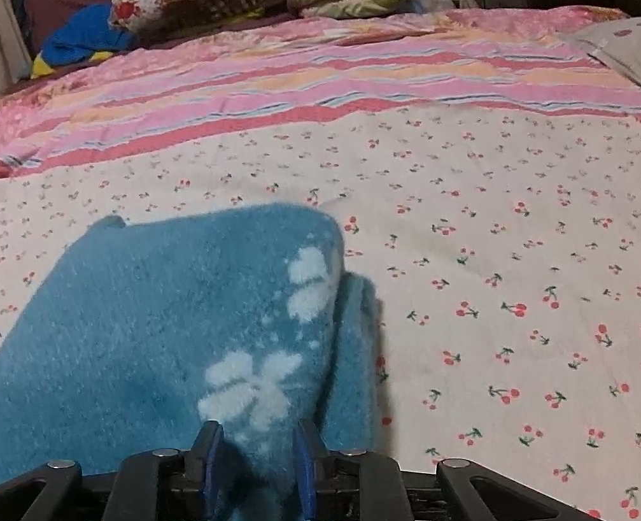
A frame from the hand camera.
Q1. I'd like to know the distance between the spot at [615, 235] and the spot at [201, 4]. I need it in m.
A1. 1.47m

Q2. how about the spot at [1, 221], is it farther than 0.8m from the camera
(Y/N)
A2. N

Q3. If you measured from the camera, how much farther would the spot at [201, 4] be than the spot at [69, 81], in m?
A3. 0.42m

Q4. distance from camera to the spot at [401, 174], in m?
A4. 0.43m

